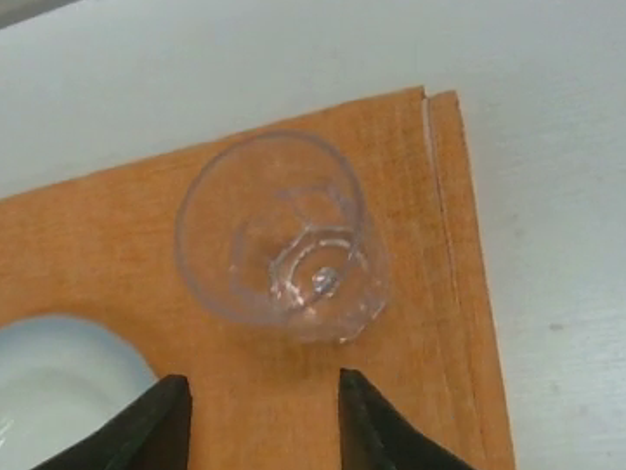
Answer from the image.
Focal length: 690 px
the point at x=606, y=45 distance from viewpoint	15 inches
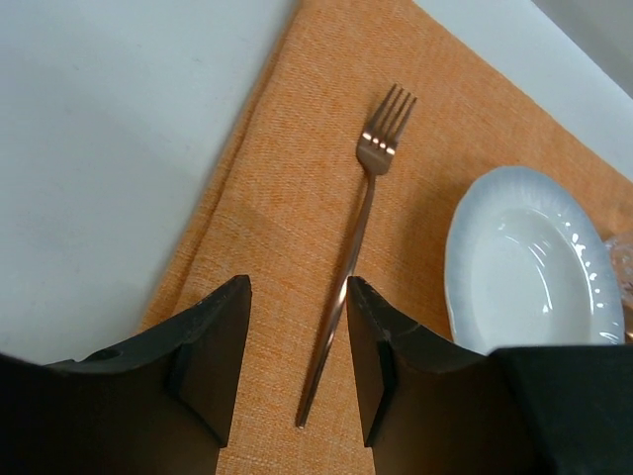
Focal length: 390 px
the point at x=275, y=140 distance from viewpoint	8 inches
